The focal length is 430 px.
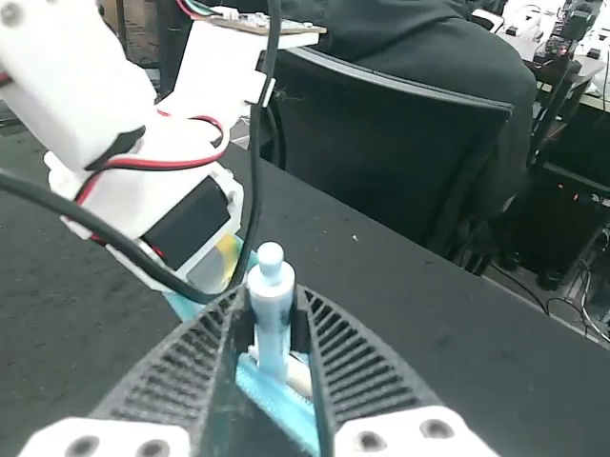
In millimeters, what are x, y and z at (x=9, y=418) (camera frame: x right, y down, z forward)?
(-205, 128, 288)

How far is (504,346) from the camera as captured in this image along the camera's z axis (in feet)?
1.325

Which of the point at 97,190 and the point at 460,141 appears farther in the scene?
the point at 460,141

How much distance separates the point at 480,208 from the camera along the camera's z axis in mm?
734

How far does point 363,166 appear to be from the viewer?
732 millimetres

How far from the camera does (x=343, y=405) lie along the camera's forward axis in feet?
0.287

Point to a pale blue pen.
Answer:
(271, 272)

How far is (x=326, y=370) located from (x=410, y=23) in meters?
0.641

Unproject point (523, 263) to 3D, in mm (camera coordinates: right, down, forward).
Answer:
(769, 126, 1575)

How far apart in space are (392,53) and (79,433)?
668mm

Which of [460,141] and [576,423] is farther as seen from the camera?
[460,141]

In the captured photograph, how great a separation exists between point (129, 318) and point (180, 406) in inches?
12.33

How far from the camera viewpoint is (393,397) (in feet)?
0.289

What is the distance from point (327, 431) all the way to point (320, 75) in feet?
2.115

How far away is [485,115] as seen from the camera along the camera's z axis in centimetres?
59.0

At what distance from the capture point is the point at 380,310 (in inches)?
16.34

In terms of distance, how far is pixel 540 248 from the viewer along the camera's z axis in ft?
4.951

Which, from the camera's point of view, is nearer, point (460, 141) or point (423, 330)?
point (423, 330)
